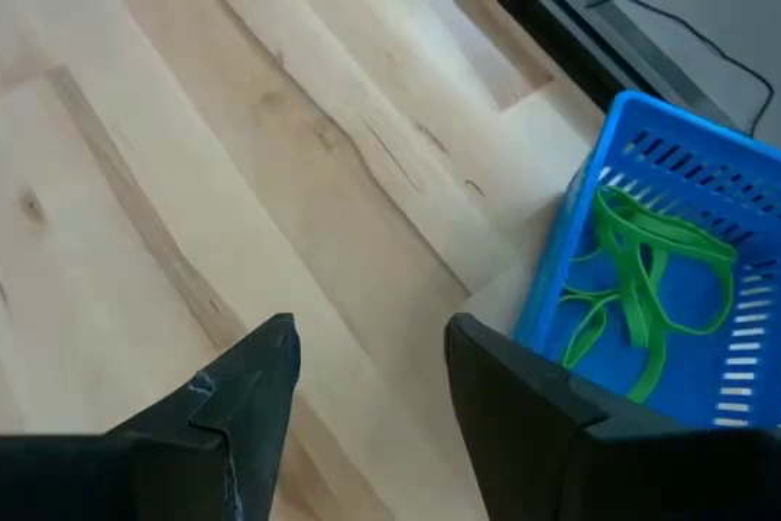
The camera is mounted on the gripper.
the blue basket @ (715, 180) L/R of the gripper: right
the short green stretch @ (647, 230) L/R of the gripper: right
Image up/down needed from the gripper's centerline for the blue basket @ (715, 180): up
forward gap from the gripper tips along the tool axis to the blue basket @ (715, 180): 10 centimeters
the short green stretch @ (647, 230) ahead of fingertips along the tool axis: 11 centimeters
